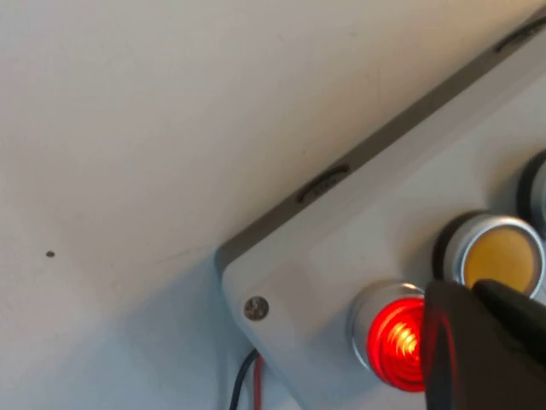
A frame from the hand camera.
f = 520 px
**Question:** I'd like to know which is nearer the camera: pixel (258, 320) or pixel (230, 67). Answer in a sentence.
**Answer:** The nearer one is pixel (258, 320).

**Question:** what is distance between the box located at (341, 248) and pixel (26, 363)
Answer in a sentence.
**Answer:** I get 5.3 inches.

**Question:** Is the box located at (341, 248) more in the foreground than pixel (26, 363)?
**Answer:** yes

